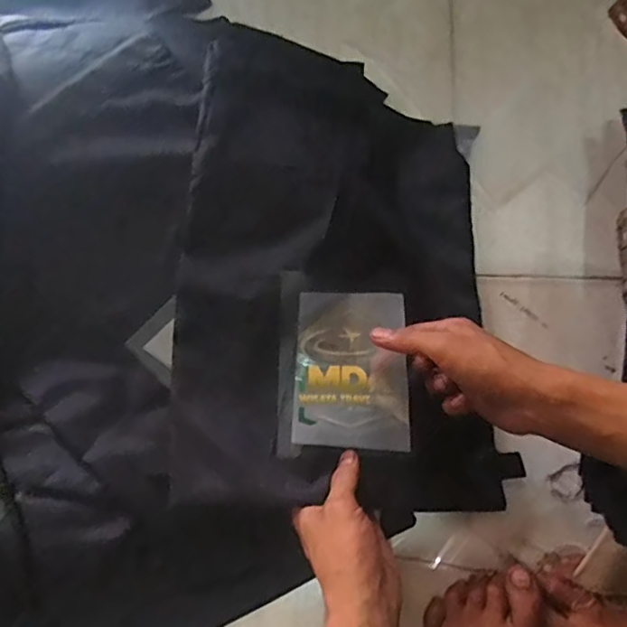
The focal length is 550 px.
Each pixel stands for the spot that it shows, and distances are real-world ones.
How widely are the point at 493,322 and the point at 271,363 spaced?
0.232 m

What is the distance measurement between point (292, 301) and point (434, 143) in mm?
246

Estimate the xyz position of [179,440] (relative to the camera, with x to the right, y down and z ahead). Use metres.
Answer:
(-0.109, 0.103, 0.445)

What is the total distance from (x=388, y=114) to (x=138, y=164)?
26.6 centimetres

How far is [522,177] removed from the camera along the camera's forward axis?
0.584 m

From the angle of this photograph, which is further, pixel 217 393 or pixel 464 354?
pixel 217 393

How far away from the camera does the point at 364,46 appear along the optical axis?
2.051 ft

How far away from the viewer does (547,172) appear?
0.582 metres

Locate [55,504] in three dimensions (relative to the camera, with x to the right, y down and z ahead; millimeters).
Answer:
(-207, 153, 441)

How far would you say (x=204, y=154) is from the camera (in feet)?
1.561

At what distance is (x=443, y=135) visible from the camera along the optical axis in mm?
583

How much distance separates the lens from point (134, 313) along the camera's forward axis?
18.33 inches

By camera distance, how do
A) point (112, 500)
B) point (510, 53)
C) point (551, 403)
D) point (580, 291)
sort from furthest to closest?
point (510, 53) > point (580, 291) > point (112, 500) > point (551, 403)

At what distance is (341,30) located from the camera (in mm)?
632

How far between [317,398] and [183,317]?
5.23 inches

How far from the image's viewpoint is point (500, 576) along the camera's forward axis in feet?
1.559

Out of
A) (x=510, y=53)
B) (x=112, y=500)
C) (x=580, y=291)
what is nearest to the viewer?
(x=112, y=500)

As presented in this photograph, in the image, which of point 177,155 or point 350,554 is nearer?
point 350,554

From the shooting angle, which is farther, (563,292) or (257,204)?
(563,292)

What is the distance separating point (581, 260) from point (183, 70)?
42.8 cm

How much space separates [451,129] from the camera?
0.588m

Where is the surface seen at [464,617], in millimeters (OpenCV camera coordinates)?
(126, 253, 458)

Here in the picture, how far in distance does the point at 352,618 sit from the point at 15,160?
0.422 metres
